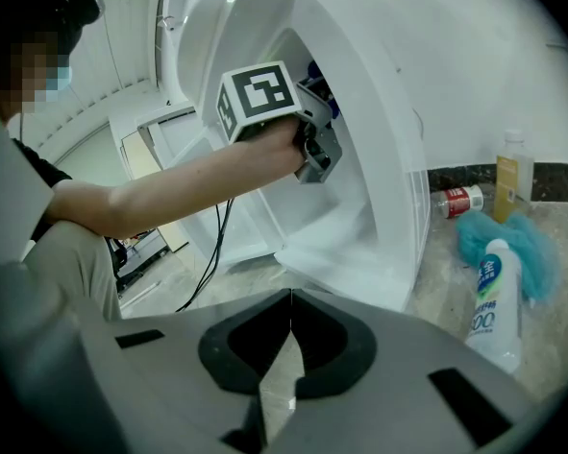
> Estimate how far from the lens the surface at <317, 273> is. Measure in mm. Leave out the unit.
262
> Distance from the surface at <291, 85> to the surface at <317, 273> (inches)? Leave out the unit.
11.1
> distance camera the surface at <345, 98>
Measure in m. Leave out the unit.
0.092
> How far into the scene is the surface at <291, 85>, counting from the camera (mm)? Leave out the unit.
111
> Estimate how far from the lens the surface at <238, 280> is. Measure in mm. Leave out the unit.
431
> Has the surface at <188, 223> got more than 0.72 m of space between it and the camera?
No.
